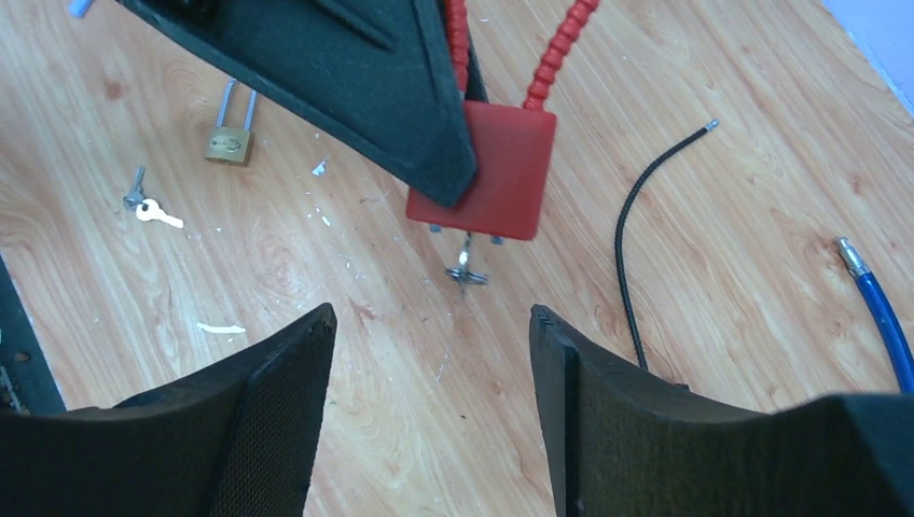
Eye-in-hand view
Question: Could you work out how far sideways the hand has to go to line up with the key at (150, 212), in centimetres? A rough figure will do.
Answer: Left 22 centimetres

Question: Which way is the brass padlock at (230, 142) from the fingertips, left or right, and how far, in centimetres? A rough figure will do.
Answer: Left 16 centimetres

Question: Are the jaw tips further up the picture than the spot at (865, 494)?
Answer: Yes

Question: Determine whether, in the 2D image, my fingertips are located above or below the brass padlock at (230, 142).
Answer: Below

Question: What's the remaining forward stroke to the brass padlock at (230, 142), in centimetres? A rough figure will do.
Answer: Around 21 centimetres

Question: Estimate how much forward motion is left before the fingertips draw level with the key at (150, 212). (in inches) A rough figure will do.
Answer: Around 6 inches

